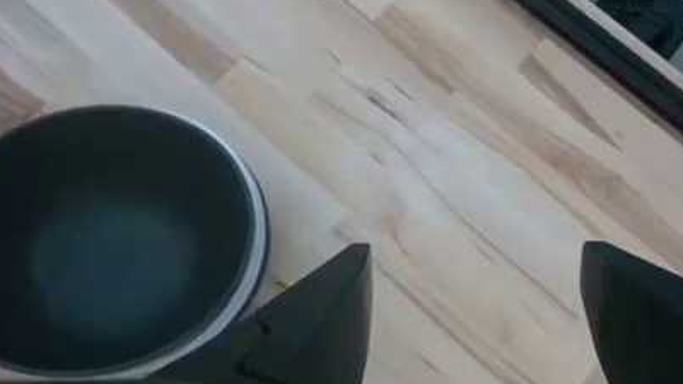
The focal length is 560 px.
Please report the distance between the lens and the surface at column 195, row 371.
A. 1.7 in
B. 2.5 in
B. 2.5 in
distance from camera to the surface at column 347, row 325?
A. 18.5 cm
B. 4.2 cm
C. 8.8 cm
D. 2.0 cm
C. 8.8 cm
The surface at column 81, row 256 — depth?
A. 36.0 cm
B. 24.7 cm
A. 36.0 cm
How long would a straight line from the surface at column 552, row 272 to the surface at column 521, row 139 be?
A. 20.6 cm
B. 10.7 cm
B. 10.7 cm
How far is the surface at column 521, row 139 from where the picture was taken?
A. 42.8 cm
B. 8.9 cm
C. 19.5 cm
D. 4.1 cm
A. 42.8 cm
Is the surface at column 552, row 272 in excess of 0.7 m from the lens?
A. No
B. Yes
A. No
